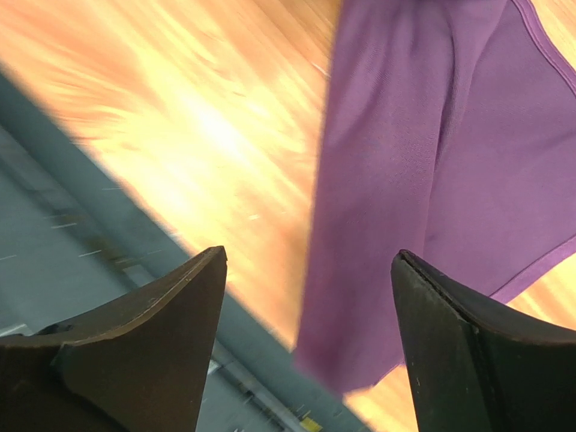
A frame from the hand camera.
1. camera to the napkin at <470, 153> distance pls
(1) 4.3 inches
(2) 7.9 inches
(2)
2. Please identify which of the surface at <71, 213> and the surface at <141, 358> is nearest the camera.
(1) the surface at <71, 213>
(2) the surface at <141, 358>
(2)
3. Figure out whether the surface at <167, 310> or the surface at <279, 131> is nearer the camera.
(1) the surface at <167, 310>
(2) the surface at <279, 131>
(1)
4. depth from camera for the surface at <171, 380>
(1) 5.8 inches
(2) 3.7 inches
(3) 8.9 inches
(2)
